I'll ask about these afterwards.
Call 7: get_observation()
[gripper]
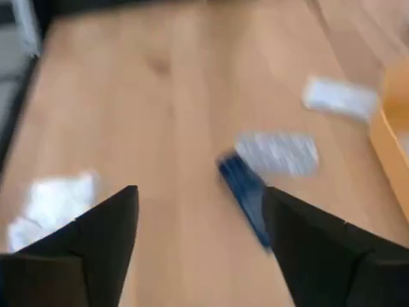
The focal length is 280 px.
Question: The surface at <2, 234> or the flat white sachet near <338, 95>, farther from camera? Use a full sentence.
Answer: In this photo, of the surface at <2, 234> and the flat white sachet near <338, 95>, the more distant one is the flat white sachet near <338, 95>.

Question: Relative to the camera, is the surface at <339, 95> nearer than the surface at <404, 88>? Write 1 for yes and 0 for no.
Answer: 0

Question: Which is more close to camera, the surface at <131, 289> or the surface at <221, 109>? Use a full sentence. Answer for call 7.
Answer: Of the surface at <131, 289> and the surface at <221, 109>, the camera is closer to the surface at <131, 289>.

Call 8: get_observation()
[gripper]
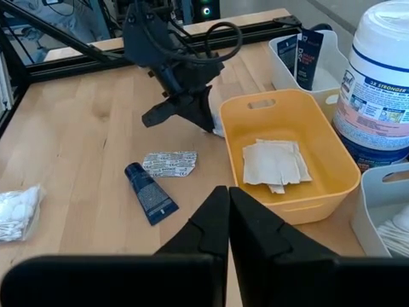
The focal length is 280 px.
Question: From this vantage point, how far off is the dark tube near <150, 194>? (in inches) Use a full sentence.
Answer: From where the picture was taken, the dark tube near <150, 194> is about 16.1 in away.

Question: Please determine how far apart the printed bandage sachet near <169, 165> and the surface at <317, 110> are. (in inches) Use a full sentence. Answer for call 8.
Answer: As the crow flies, the printed bandage sachet near <169, 165> to the surface at <317, 110> is 9.6 in.

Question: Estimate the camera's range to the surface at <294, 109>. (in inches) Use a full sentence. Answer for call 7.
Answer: The distance from the camera to the surface at <294, 109> comes out to 14.3 in.

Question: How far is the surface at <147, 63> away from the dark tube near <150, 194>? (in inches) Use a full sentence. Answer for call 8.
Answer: The vector from the surface at <147, 63> to the dark tube near <150, 194> has a length of 7.2 in.

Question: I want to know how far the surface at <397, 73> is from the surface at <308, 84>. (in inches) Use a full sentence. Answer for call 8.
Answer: The distance of the surface at <397, 73> from the surface at <308, 84> is about 10.0 in.

